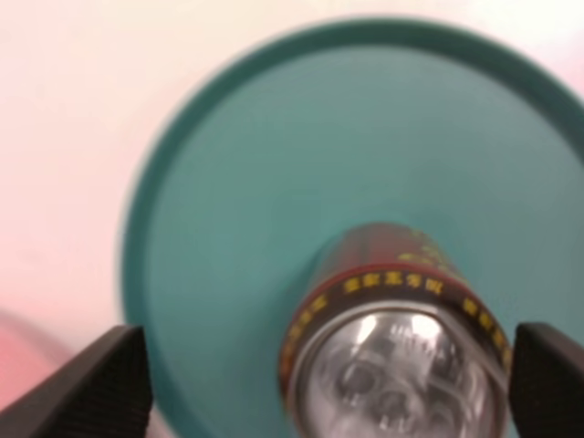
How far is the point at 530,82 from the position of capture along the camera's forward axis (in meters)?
0.23

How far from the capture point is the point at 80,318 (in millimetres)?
264

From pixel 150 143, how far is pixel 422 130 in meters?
0.12

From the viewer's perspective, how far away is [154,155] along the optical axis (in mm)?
252

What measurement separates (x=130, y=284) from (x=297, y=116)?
0.360ft

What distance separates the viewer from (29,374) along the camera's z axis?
268mm

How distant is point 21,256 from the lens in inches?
10.45

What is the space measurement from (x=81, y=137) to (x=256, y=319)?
0.12 metres

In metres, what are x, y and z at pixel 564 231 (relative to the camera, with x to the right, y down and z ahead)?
(0.114, 0.007, 0.234)

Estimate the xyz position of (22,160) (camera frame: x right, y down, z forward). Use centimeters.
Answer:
(-12.5, -2.6, 26.0)

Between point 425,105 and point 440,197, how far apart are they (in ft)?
0.13

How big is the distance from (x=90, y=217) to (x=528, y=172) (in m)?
0.20

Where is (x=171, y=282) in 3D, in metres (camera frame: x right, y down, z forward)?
(-0.056, 0.031, 0.260)

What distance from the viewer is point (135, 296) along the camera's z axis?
26.2cm

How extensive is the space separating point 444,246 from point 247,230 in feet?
0.29

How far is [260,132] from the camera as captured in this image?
246mm

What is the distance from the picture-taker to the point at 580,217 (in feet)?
0.76

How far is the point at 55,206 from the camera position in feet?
0.86
